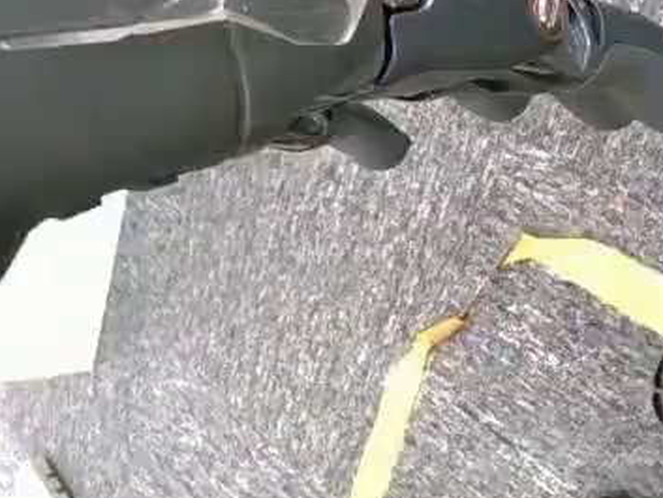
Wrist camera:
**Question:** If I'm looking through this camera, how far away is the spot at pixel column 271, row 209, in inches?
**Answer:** Roughly 37.5 inches

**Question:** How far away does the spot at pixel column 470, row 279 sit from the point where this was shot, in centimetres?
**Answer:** Roughly 73.3 centimetres

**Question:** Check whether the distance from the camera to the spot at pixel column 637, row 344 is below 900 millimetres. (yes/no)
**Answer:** Yes

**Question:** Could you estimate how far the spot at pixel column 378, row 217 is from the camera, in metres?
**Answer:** Roughly 0.823 metres

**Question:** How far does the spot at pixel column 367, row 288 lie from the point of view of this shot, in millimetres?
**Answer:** Roughly 838 millimetres

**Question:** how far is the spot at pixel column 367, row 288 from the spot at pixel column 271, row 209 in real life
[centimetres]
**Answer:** Roughly 17.4 centimetres

